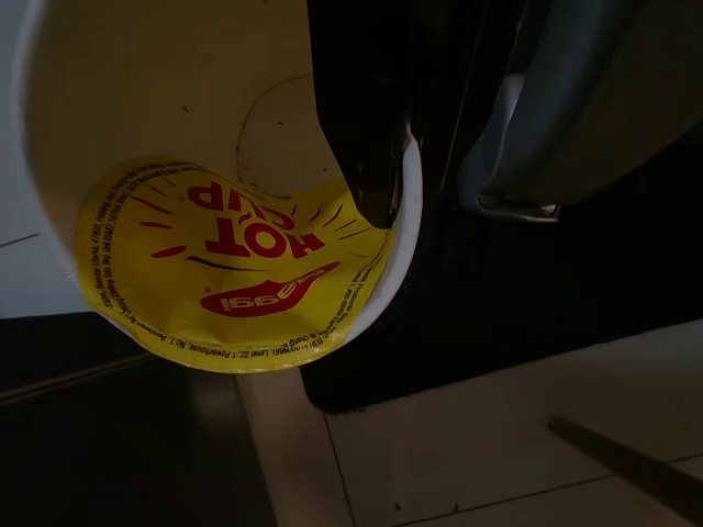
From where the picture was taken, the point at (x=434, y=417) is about 62 cm away.
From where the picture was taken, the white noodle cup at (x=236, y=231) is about 13 cm away.
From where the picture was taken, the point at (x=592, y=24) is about 9 cm away.
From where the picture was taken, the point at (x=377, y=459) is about 63 cm away.
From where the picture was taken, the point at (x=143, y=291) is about 10 cm away.
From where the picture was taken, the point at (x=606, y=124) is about 12 cm away.
